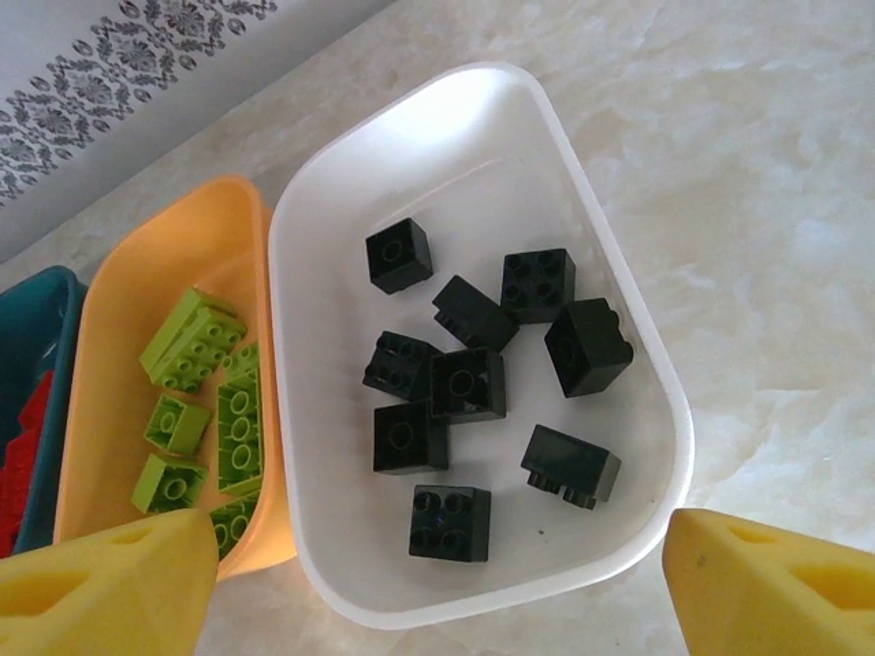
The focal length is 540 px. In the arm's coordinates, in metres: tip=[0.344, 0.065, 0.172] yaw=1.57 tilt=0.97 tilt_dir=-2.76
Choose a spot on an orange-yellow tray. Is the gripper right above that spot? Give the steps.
Orange-yellow tray: at (125, 274)
Where the gripper would land: (585, 551)
Gap right in the picture ~ -0.307 m
Gap up in the picture ~ 0.191 m
Picture right, in the arm's axes = (cos(yaw), sin(yaw)) = (cos(1.57), sin(1.57)) = (0.001, 1.000)
Picture up, in the arm's axes = (-sin(yaw), cos(yaw)) = (-1.000, 0.001)
Move = gap right * picture right + gap up * picture up = -0.307 * (0.001, 1.000) + 0.191 * (-1.000, 0.001) = (-0.191, -0.307) m
New position = tip + move = (0.344, 0.065) + (-0.191, -0.307) = (0.153, -0.242) m
Distance to move = sqrt((-0.191)**2 + (-0.307)**2) = 0.362 m
Lined up (within 0.02 m)? 0.362 >= 0.02, so no
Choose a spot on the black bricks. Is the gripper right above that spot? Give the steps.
Black bricks: at (466, 381)
Where the gripper would land: (585, 551)
Gap right in the picture ~ -0.057 m
Gap up in the picture ~ 0.078 m
Picture right, in the arm's axes = (cos(yaw), sin(yaw)) = (cos(1.57), sin(1.57)) = (0.001, 1.000)
Picture up, in the arm's axes = (-sin(yaw), cos(yaw)) = (-1.000, 0.001)
Move = gap right * picture right + gap up * picture up = -0.057 * (0.001, 1.000) + 0.078 * (-1.000, 0.001) = (-0.078, -0.057) m
New position = tip + move = (0.344, 0.065) + (-0.078, -0.057) = (0.266, 0.008) m
Distance to move = sqrt((-0.078)**2 + (-0.057)**2) = 0.097 m
Lined up (within 0.02 m)? 0.097 >= 0.02, so no
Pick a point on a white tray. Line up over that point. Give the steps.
White tray: at (466, 164)
Where the gripper would land: (585, 551)
Gap right in the picture ~ -0.056 m
Gap up in the picture ~ 0.215 m
Picture right, in the arm's axes = (cos(yaw), sin(yaw)) = (cos(1.57), sin(1.57)) = (0.001, 1.000)
Picture up, in the arm's axes = (-sin(yaw), cos(yaw)) = (-1.000, 0.001)
Move = gap right * picture right + gap up * picture up = -0.056 * (0.001, 1.000) + 0.215 * (-1.000, 0.001) = (-0.215, -0.056) m
New position = tip + move = (0.344, 0.065) + (-0.215, -0.056) = (0.129, 0.009) m
Distance to move = sqrt((-0.215)**2 + (-0.056)**2) = 0.222 m
Already lined up (within 0.02 m)? 0.222 >= 0.02, so no
